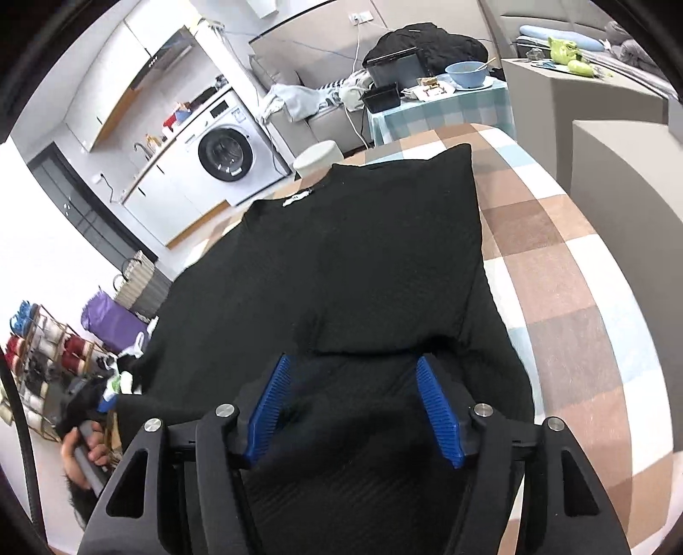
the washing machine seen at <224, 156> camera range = 188.2 cm
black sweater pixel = <350, 265>
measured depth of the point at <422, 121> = 85.4 cm
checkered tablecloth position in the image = <568, 299>
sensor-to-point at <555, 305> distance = 16.6 cm
